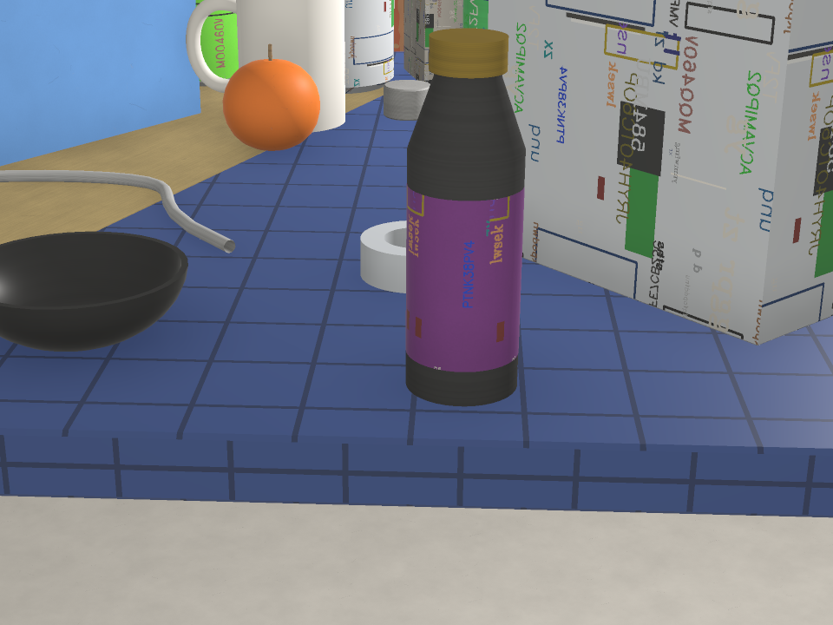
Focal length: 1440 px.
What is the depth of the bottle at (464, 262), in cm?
56.1
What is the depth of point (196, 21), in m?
0.976
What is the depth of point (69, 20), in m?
0.906
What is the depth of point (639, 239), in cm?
67.2
